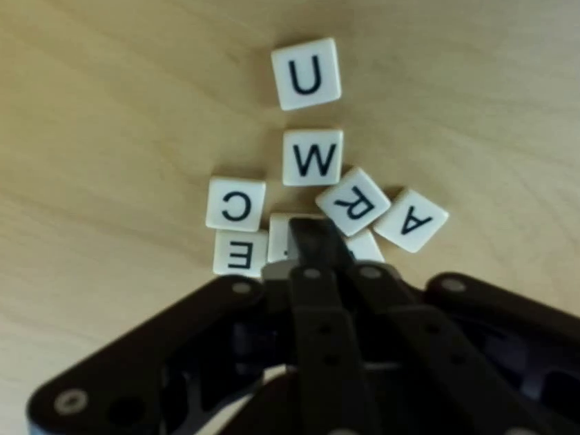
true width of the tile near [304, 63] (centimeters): 1.9
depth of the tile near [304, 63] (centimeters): 14.9
